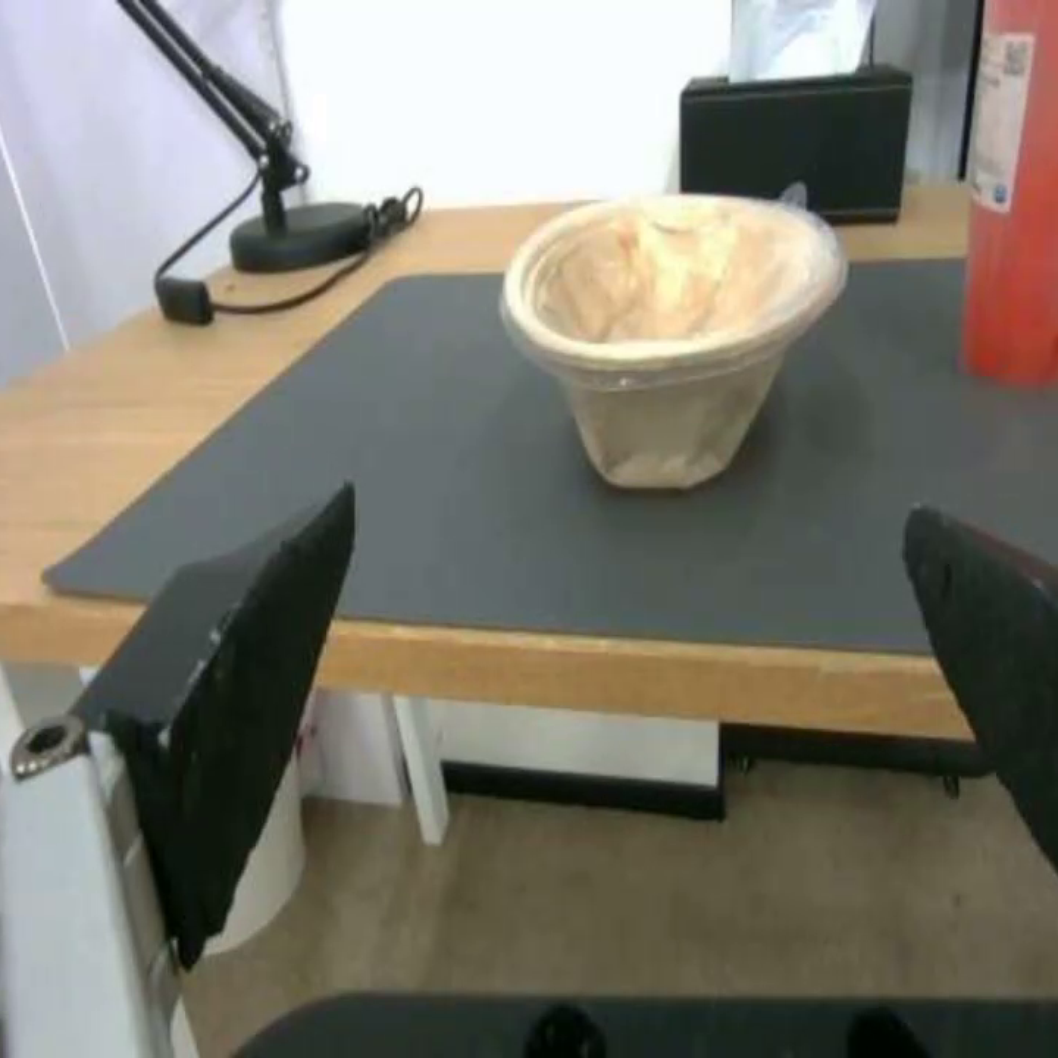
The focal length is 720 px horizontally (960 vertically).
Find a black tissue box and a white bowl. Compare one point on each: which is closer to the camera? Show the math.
Black tissue box: at (825, 134), depth ≈ 61.2 cm
White bowl: at (663, 306), depth ≈ 39.2 cm
Comparison: 39.2 < 61.2
Closer to the camera: white bowl
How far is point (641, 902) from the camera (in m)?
1.01
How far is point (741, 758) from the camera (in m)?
1.18
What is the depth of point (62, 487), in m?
0.37
